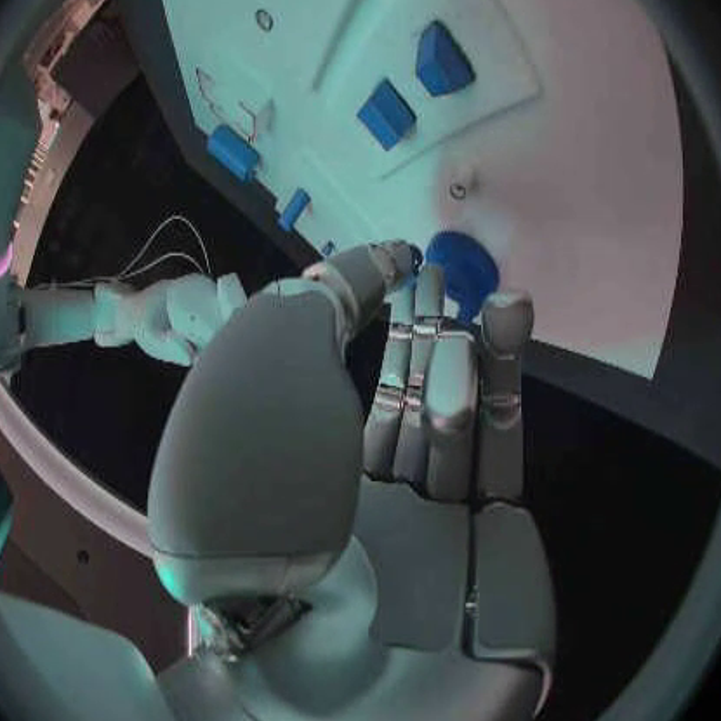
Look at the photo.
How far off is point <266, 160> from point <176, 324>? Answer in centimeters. About 20.7 centimeters.
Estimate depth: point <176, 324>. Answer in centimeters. About 25.5 centimeters.
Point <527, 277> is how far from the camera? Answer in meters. About 0.129 meters.
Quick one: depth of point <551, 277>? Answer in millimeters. About 114 millimeters.
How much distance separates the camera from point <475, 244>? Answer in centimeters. About 13.8 centimeters.
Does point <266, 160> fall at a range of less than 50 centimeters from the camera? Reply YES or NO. YES.
